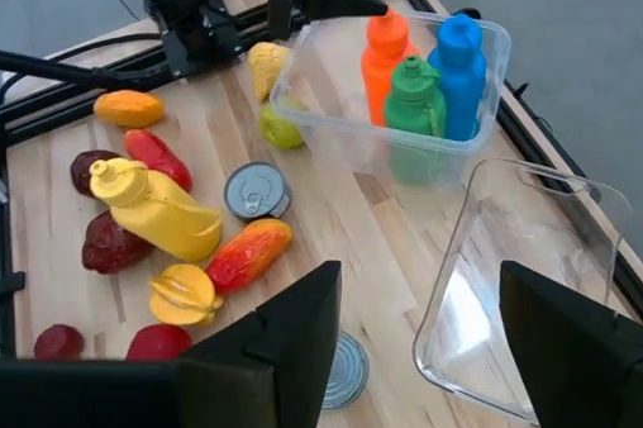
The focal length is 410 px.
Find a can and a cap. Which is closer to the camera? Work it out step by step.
Can: pixel (258, 190), depth ≈ 56.2 cm
Cap: pixel (118, 184), depth ≈ 40.5 cm
Comparison: 40.5 < 56.2
Answer: cap
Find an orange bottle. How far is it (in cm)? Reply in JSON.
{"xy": [387, 48], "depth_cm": 46.1}
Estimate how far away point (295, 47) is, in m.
0.501
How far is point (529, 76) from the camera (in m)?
1.687
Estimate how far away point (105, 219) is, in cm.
51.7
